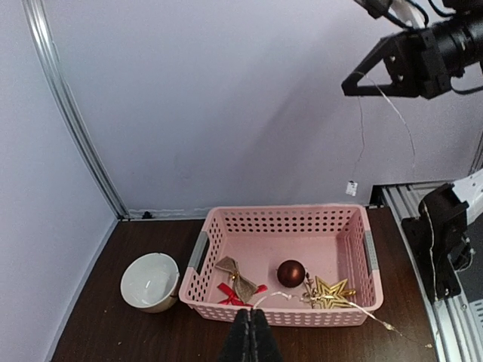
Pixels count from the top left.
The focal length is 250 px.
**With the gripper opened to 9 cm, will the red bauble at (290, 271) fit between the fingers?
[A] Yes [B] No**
A

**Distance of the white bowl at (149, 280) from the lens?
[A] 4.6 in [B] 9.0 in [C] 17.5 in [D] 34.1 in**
C

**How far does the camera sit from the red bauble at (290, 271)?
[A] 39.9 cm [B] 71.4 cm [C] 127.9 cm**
A

